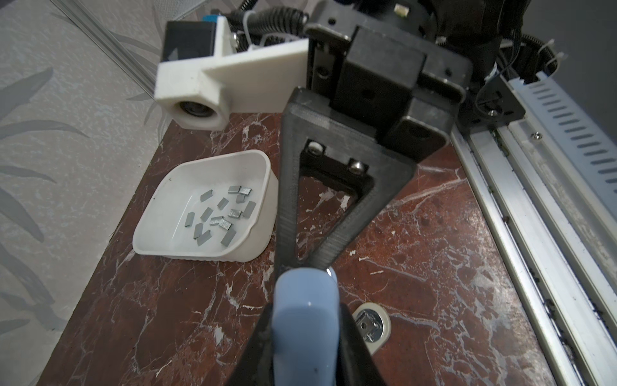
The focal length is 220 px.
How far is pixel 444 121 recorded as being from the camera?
79 mm

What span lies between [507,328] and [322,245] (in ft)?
0.699

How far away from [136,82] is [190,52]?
76.0 centimetres

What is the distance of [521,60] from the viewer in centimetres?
32.3

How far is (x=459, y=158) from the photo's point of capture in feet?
0.936

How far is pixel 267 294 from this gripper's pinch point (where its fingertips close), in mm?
218

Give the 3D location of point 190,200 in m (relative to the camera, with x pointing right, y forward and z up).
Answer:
(-0.239, 0.442, -0.016)

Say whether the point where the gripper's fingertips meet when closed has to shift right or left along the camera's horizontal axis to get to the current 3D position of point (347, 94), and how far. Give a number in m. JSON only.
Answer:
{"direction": "right", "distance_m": 0.017}

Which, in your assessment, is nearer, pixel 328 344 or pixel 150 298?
pixel 328 344

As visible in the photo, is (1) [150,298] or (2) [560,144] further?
(1) [150,298]

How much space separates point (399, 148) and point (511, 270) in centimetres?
21.4

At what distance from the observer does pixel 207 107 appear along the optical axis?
0.406ft

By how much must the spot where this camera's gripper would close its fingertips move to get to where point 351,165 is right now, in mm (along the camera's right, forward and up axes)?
(21, 6, 62)

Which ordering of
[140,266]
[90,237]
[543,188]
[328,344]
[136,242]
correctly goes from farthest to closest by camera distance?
[90,237] > [140,266] > [136,242] > [543,188] > [328,344]

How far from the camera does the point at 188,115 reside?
4.97 inches

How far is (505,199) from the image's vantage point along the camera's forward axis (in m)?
0.240

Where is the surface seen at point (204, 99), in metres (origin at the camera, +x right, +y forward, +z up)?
(-0.053, 0.112, 0.044)

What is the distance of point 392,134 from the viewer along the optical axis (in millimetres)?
90

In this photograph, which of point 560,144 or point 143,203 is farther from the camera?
point 143,203

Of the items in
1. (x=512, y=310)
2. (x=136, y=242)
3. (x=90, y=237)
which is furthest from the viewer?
(x=90, y=237)

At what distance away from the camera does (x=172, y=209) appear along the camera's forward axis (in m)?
0.418

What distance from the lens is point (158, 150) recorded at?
0.637 metres

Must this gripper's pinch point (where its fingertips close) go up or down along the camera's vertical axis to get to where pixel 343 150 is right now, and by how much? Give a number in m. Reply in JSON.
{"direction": "up", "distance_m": 0.068}

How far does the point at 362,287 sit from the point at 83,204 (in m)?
0.639

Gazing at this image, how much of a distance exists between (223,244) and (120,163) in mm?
466

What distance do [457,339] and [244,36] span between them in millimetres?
287

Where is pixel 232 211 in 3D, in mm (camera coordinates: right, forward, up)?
(-133, 382, -32)
